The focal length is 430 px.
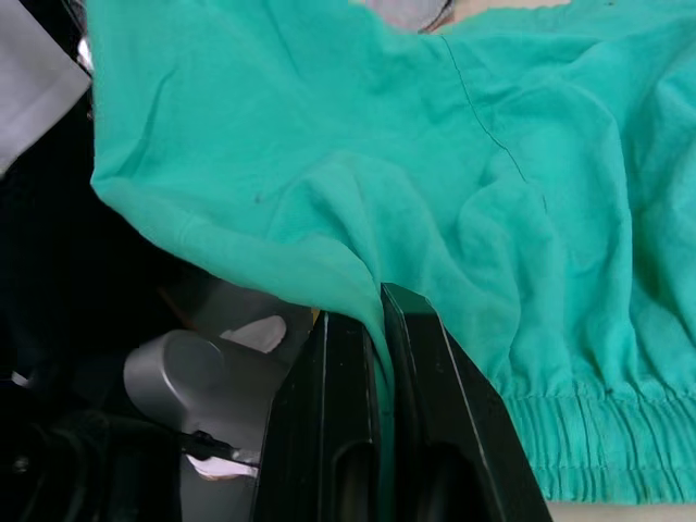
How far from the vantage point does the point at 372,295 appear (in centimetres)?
8.1

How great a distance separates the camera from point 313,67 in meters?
0.175

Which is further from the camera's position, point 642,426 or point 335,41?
point 335,41

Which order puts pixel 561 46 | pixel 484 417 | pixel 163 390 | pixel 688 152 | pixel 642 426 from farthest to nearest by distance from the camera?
1. pixel 163 390
2. pixel 561 46
3. pixel 688 152
4. pixel 642 426
5. pixel 484 417

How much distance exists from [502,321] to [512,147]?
3.42 inches

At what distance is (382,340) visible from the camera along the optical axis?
7.5 centimetres

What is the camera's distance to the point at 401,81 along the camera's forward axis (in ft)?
0.622

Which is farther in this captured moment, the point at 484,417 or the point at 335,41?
the point at 335,41

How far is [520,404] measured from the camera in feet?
0.334

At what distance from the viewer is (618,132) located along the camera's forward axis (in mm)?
161

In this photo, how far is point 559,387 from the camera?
10.4 centimetres

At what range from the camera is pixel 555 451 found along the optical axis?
95mm

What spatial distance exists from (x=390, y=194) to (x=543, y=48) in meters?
0.130

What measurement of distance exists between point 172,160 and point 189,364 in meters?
0.322

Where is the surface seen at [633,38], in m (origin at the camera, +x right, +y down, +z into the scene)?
(0.126, -0.096, 0.185)

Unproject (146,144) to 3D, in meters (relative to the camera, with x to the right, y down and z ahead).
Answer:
(-0.060, -0.034, 0.127)

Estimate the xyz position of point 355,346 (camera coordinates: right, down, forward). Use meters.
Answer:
(0.001, 0.014, 0.068)

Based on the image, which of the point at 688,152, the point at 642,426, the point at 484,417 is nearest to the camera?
the point at 484,417

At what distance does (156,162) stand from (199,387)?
328mm

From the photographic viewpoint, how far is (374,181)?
0.425 ft

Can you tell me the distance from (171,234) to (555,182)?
12.9cm

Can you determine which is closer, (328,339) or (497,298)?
(328,339)

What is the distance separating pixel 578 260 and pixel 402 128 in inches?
3.47
